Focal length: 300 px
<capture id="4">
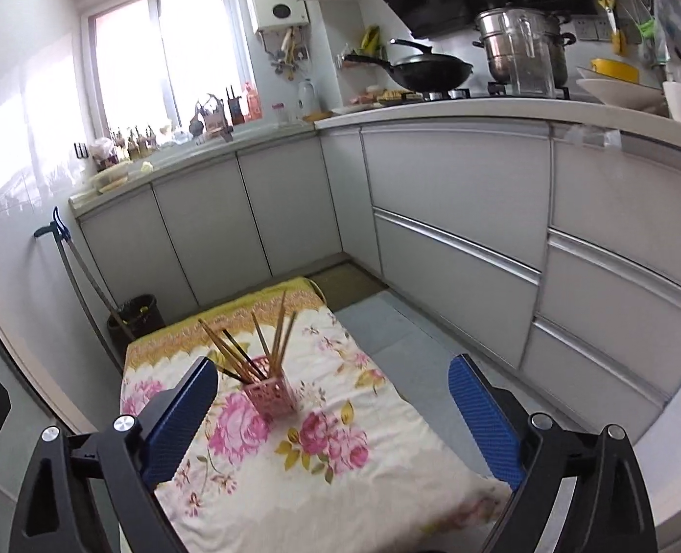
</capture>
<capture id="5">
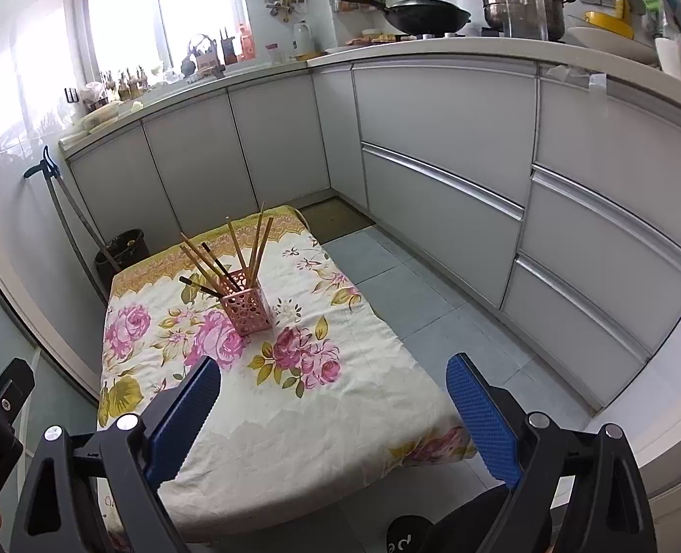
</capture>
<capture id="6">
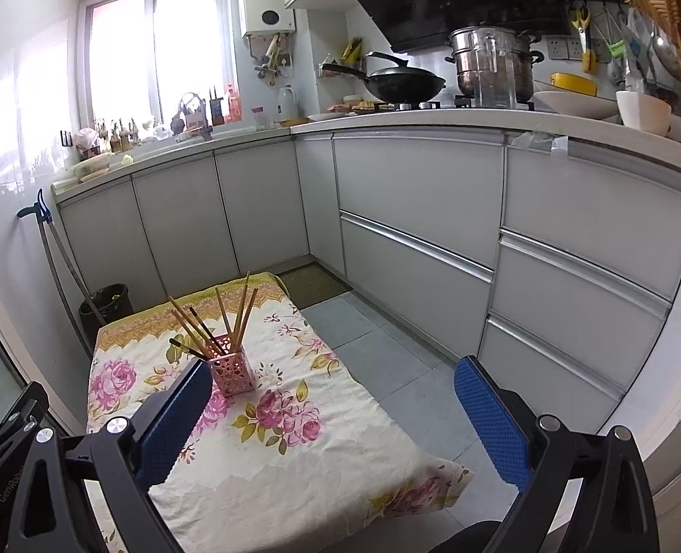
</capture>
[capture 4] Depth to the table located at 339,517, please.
Approx. 32.6 centimetres
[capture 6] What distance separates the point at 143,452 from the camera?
Approx. 6.0 centimetres
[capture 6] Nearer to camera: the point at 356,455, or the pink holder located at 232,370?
The point at 356,455
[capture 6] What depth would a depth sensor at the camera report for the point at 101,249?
Approx. 107.1 centimetres
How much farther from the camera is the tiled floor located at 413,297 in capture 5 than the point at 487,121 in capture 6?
49.1 centimetres
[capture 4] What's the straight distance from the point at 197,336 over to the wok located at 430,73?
Approx. 112.8 centimetres
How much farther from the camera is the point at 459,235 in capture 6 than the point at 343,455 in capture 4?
30.3 centimetres
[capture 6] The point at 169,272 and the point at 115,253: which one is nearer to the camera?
The point at 115,253
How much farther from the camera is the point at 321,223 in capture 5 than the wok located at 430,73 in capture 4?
62.5 centimetres
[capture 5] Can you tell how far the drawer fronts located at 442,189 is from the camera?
Approx. 81.3 centimetres
